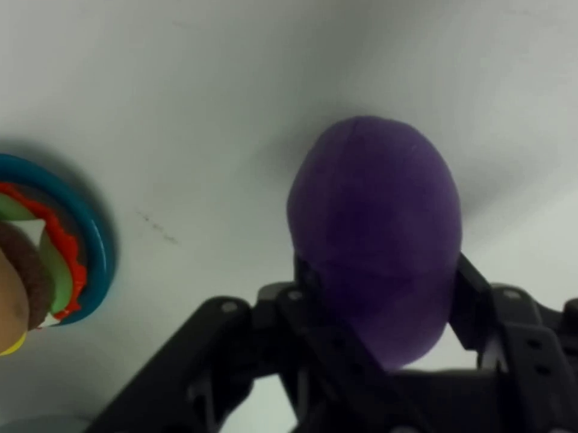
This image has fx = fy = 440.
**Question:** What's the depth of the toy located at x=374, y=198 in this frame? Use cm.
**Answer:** 13.3cm.

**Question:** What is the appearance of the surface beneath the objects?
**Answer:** The surface is plain and whitish, with a few small dark marks.

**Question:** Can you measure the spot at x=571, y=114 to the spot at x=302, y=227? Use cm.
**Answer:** 11.4cm.

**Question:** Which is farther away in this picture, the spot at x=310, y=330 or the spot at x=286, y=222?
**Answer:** The spot at x=286, y=222.

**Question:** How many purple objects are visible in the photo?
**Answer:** There is one purple object visible.

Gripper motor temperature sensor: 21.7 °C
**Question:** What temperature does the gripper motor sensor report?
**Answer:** 21.7 °C

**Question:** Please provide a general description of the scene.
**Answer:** A black robotic gripper is positioned around a rounded purple object above a pale surface. At the left edge, a round blue container or dish holds items resembling toy burger ingredients. Part of a greyish object is also visible in the lower left corner.

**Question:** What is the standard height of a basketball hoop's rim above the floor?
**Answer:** 10 feet (about 3.05 metres)

